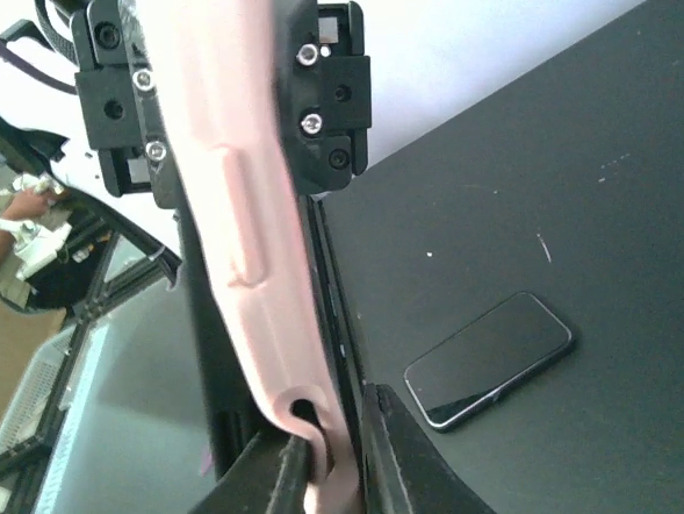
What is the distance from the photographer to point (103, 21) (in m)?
0.138

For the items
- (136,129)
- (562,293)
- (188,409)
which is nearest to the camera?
(136,129)

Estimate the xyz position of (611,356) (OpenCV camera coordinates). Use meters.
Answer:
(0.221, 0.081, 0.378)

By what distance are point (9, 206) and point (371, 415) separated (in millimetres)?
1562

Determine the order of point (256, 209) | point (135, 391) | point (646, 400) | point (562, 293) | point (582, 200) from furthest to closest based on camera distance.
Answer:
1. point (135, 391)
2. point (582, 200)
3. point (562, 293)
4. point (646, 400)
5. point (256, 209)

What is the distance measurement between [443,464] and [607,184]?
0.512m

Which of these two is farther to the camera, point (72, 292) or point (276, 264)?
point (72, 292)

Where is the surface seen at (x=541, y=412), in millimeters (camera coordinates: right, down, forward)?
(164, 127, 378)

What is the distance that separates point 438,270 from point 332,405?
0.474 metres

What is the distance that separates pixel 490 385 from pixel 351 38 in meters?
0.332

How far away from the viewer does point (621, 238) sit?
439mm

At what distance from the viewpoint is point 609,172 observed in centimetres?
49.6

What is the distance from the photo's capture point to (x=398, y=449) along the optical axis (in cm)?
6.6

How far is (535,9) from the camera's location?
70.3cm

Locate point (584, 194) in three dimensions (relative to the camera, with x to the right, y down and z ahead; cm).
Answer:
(26.2, -6.7, 49.5)

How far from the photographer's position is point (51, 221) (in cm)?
135.5

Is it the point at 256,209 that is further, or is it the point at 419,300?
the point at 419,300

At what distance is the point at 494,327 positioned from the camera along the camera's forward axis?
1.433ft

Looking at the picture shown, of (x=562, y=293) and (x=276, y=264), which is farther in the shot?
(x=562, y=293)

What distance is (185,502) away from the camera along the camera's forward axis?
505 millimetres

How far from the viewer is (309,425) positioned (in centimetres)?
7.3

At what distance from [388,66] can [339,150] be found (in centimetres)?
62.4

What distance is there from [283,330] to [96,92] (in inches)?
5.12
